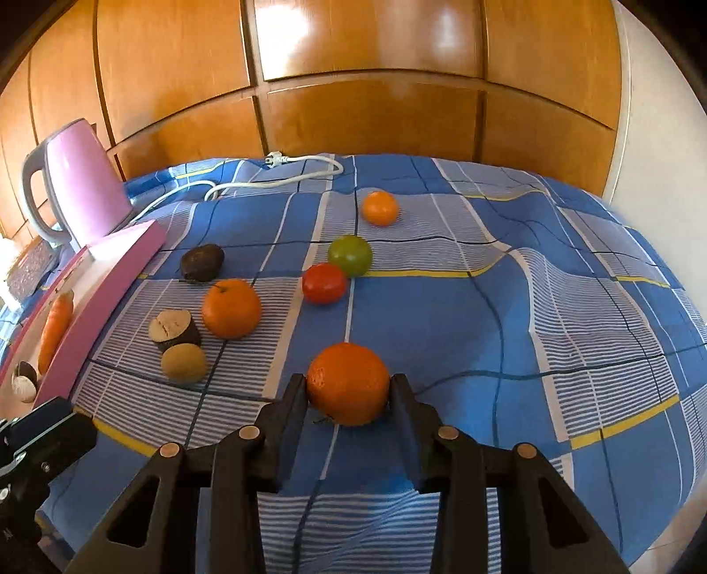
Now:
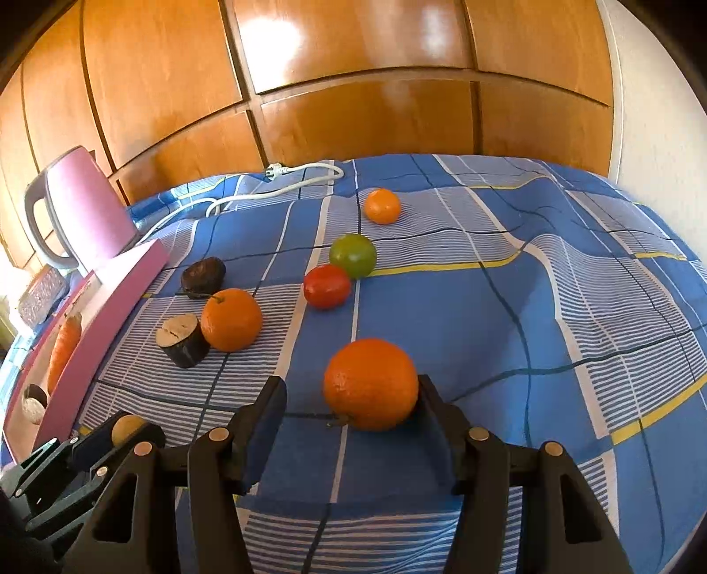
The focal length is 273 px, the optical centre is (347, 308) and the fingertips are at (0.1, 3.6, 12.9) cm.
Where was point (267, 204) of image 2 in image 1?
[266, 194]
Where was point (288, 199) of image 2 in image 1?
[287, 191]
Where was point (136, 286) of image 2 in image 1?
[132, 266]
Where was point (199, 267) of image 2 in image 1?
[198, 253]
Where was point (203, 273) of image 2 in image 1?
[203, 259]
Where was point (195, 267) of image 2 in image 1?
[195, 253]
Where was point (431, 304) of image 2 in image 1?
[420, 309]
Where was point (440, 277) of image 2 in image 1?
[429, 283]
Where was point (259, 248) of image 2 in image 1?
[258, 238]
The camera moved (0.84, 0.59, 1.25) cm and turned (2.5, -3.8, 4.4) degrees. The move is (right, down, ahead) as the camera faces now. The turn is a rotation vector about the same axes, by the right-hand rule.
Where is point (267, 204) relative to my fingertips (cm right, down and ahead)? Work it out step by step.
Match in image 1: (266, 194)
Lens distortion: too large to triangulate
Depth ≈ 30.6 cm
Right of the camera ≈ -9.7 cm
Down from the camera ≈ -12.7 cm
From the fingertips = (right, down, depth) − fingertips = (-9.7, -12.7, 30.6) − (0.1, 3.6, 12.9) = (-9.8, -16.3, 17.7) cm
Is that point where the fingertips would close? no
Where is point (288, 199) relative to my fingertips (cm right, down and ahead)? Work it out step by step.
Match in image 1: (287, 191)
Lens distortion: too large to triangulate
Depth ≈ 30.7 cm
Right of the camera ≈ -7.1 cm
Down from the camera ≈ -13.2 cm
From the fingertips = (right, down, depth) − fingertips = (-7.1, -13.2, 30.7) − (0.1, 3.6, 12.9) = (-7.2, -16.8, 17.8) cm
Is that point where the fingertips would close? no
